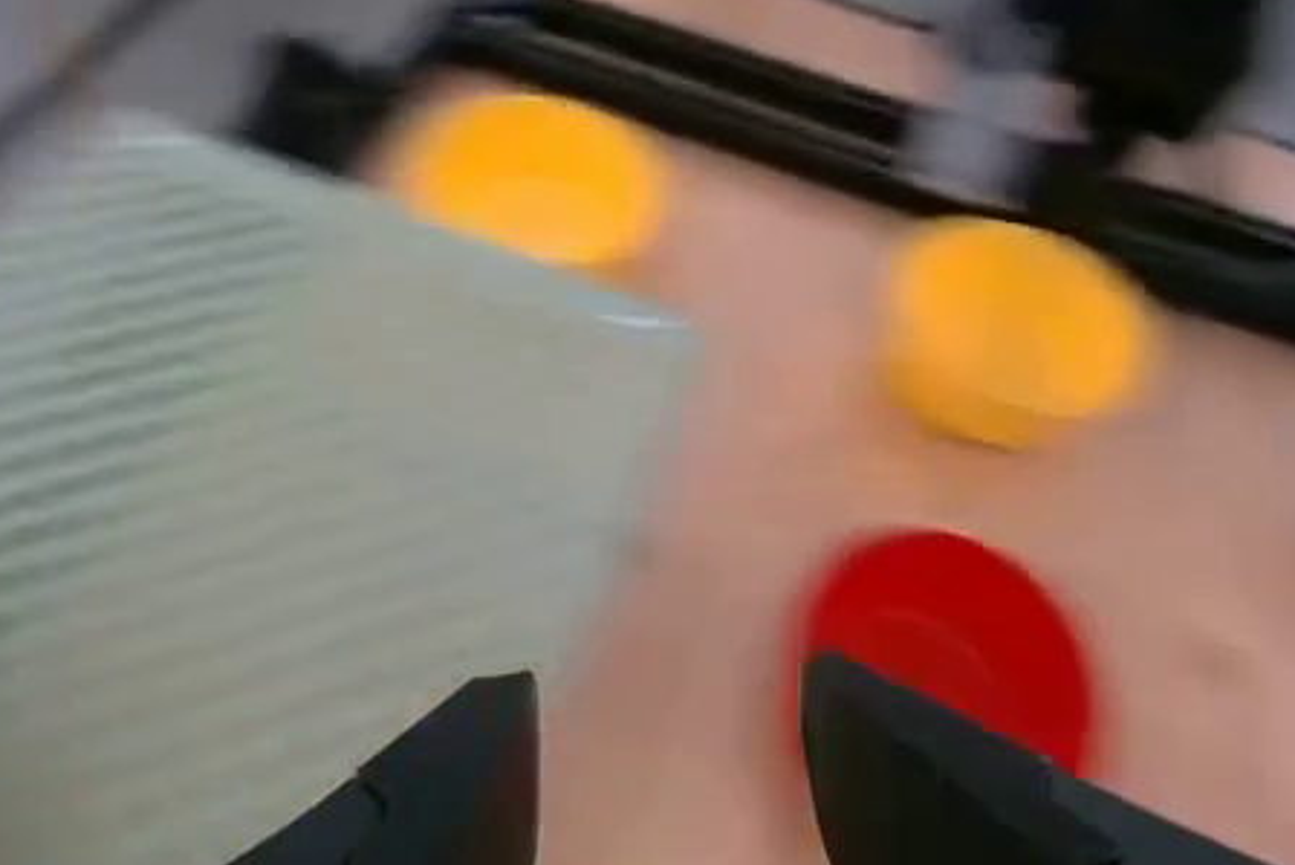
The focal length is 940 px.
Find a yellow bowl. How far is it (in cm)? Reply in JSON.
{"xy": [530, 169], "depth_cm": 47.6}
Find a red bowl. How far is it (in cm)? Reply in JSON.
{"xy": [929, 608], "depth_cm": 37.9}
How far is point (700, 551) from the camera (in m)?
0.402
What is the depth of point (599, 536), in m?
0.246
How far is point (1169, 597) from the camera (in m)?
0.413
